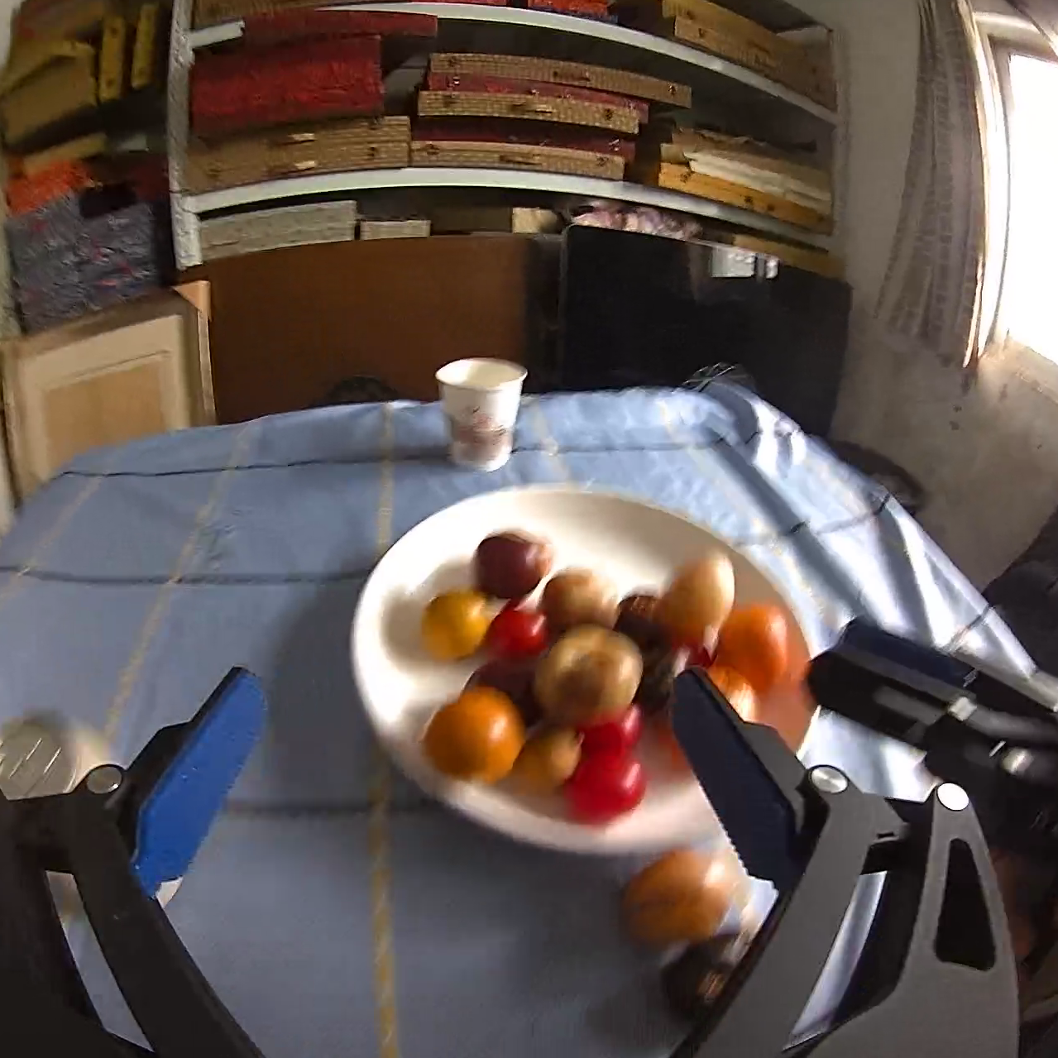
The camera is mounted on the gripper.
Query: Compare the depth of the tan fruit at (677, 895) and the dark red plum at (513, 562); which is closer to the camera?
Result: the tan fruit
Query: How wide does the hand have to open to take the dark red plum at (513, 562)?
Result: about 1.6 in
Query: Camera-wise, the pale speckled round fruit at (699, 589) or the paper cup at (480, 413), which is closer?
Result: the pale speckled round fruit
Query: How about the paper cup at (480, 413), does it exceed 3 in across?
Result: no
